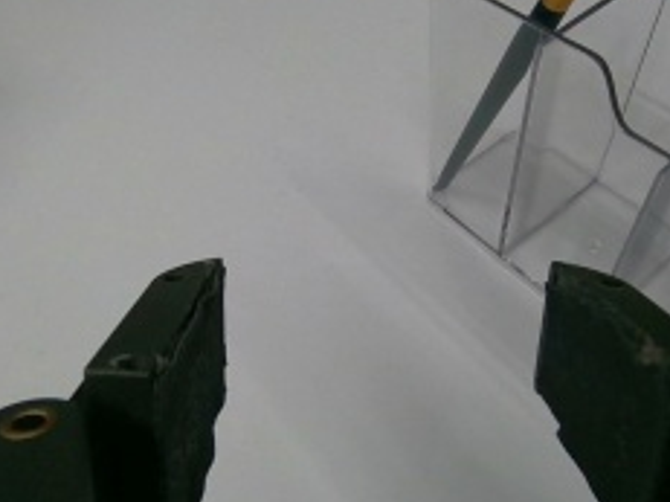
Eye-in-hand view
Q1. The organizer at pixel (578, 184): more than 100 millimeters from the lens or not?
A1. yes

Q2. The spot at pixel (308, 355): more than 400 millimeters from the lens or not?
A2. no

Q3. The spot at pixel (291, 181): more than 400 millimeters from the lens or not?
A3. no

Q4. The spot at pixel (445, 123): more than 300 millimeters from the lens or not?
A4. no

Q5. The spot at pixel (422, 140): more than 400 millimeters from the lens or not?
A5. no

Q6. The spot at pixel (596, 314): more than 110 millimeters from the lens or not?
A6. no

